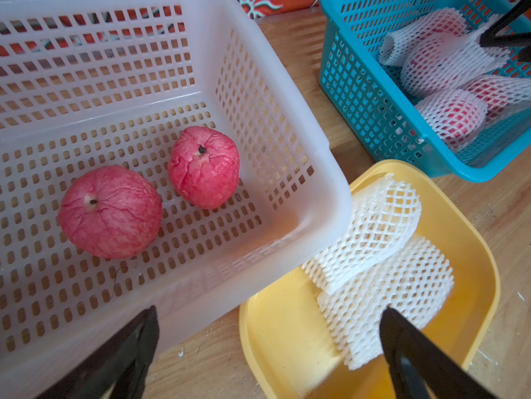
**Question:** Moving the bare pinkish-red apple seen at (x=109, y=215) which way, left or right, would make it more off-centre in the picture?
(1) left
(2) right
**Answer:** 1

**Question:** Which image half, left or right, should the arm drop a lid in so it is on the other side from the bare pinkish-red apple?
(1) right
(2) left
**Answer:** 1

